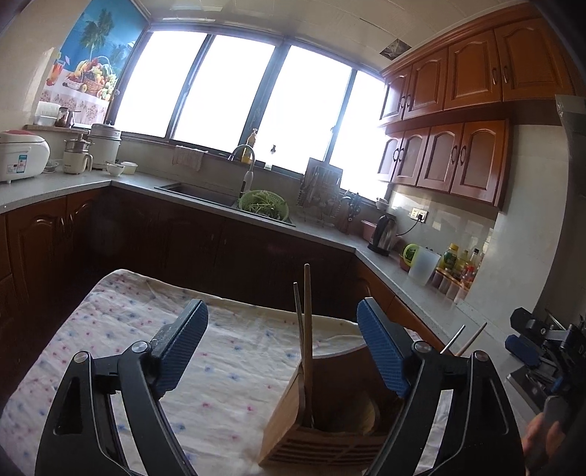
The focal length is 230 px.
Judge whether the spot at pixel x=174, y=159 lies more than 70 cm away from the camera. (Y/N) Y
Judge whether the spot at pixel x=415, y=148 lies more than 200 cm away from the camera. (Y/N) N
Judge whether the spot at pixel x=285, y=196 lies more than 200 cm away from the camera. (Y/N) N
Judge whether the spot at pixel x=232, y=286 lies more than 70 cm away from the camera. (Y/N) Y
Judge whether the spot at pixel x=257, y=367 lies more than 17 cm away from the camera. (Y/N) Y
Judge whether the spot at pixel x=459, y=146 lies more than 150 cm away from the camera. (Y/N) N
